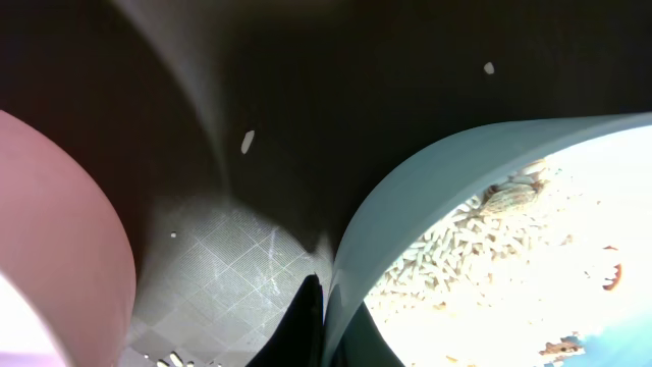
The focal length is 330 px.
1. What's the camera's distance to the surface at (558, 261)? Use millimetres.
110 millimetres
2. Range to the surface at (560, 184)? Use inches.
3.9 inches
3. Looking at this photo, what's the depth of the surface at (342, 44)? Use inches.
3.3 inches
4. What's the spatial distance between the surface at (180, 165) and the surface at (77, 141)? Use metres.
0.027 metres
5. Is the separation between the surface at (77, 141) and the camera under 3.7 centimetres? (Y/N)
N
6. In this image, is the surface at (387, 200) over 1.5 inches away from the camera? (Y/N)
Y
